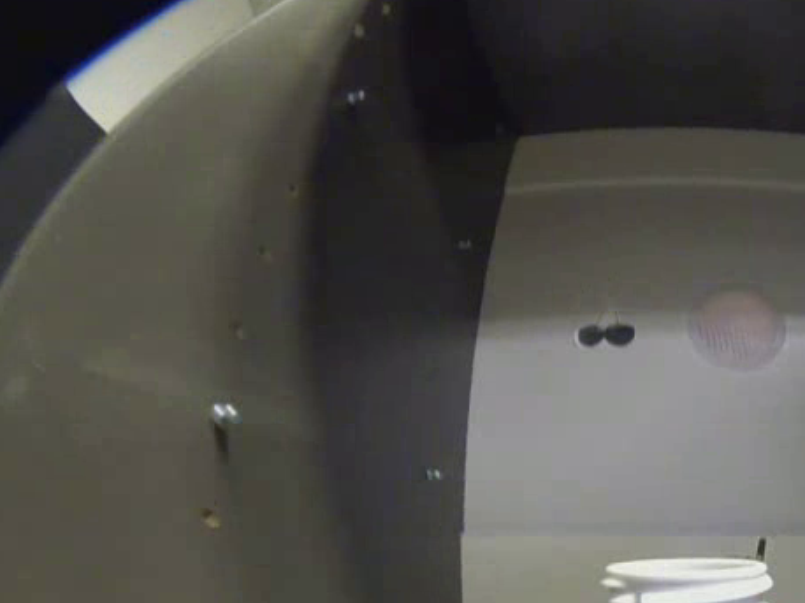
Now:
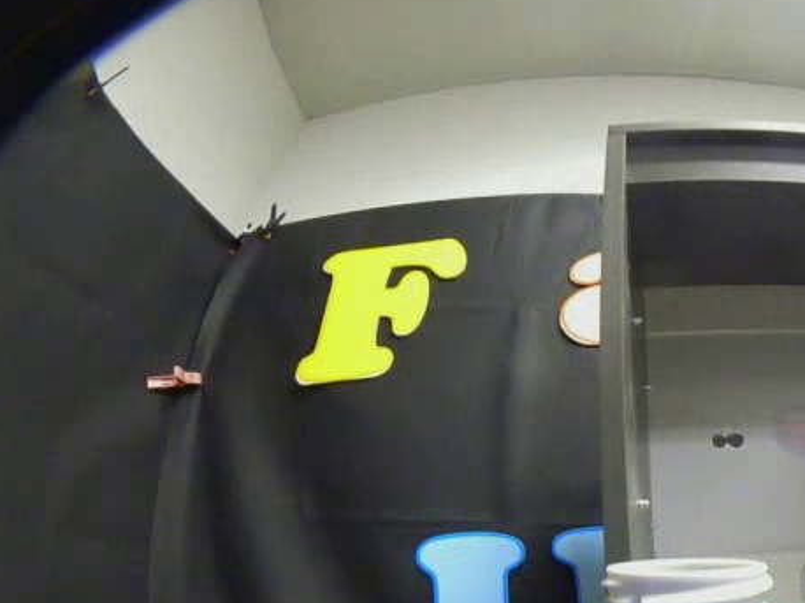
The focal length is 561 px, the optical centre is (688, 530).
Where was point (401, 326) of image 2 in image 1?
hidden
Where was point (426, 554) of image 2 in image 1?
hidden
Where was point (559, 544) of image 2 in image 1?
hidden
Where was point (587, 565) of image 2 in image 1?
hidden
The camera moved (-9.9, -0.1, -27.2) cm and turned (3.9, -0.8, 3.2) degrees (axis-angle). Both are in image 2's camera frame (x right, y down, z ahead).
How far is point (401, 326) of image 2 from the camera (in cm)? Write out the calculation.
Match in image 1: hidden, so can't triangulate
Estimated depth ≈ 77.5 cm
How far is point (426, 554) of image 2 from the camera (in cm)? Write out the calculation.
Match in image 1: hidden, so can't triangulate
Estimated depth ≈ 72.7 cm
